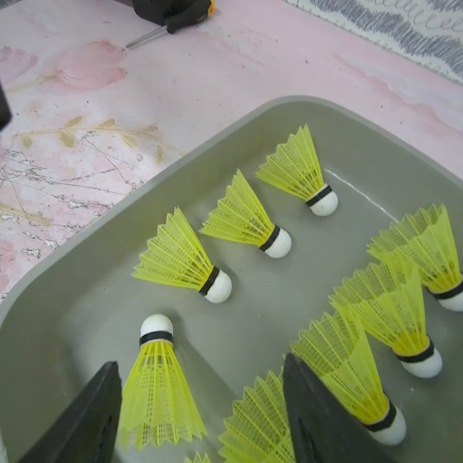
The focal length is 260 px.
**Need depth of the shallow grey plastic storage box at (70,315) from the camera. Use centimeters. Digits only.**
22.1

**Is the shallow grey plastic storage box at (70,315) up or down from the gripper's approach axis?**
down

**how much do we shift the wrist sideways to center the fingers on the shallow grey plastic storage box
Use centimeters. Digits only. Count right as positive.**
-11.2

